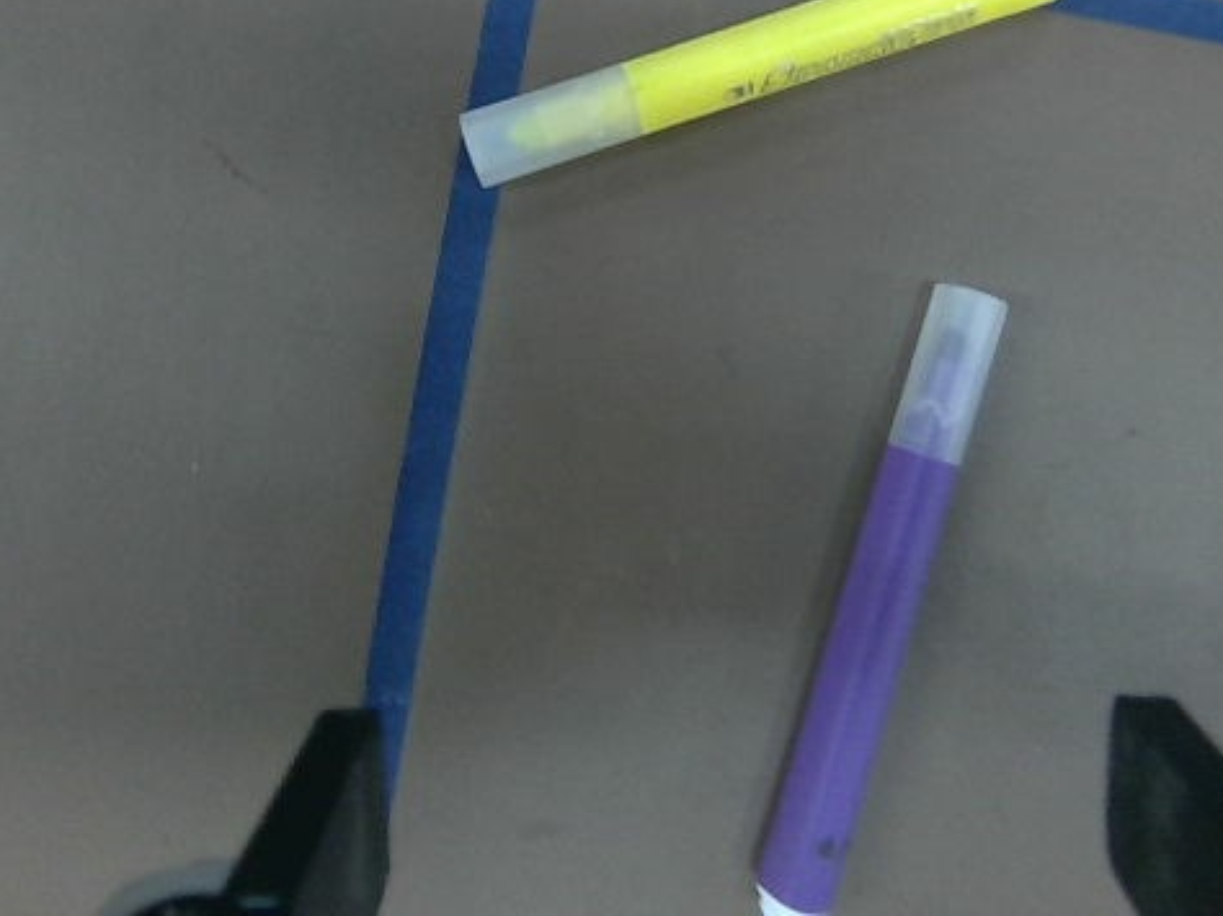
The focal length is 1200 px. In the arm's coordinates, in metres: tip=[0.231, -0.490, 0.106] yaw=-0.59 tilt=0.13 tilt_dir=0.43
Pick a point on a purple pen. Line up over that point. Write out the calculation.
Purple pen: at (808, 837)
Spot straight below the gripper: (680, 575)
Error right in the picture ≈ 0.024 m
Error up in the picture ≈ -0.052 m
Picture right, in the arm's axes = (cos(yaw), sin(yaw)) = (cos(-0.59), sin(-0.59)) = (0.831, -0.556)
Picture up, in the arm's axes = (-sin(yaw), cos(yaw)) = (0.556, 0.831)
Move = error right · picture right + error up · picture up = 0.024 · (0.831, -0.556) + (-0.052) · (0.556, 0.831) = (-0.009, -0.057) m
Target = tip + move = (0.231, -0.490) + (-0.009, -0.057) = (0.222, -0.547) m
Distance to move = √((-0.009)² + (-0.057)²) = 0.058 m
Lined up before the move (within 0.02 m)? 0.058 ≥ 0.02, so no
